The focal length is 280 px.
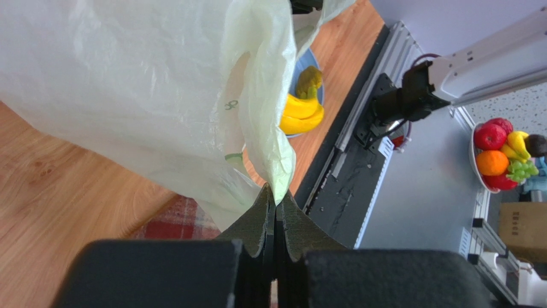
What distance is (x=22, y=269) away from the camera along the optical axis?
10.14 inches

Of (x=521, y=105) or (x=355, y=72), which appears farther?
(x=521, y=105)

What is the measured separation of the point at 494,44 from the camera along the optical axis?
0.379 meters

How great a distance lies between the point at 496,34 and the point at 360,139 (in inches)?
10.11

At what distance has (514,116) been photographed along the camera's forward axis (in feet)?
6.856

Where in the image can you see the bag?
(129, 83)

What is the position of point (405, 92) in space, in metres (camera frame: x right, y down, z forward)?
(0.234, -0.118, 0.504)

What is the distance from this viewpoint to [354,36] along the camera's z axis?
610 mm

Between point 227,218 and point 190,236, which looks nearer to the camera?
point 227,218

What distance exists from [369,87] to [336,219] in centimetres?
29.9

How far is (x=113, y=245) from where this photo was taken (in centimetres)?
3.3

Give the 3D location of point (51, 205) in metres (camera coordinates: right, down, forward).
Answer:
(-0.228, 0.049, 0.276)

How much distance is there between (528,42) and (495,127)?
52.2 cm

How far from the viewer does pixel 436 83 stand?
1.483 feet

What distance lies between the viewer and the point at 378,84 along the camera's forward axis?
61.5 centimetres

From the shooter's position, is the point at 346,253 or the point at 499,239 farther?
the point at 499,239

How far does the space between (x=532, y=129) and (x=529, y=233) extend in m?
1.125

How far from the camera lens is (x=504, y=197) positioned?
119.21 inches
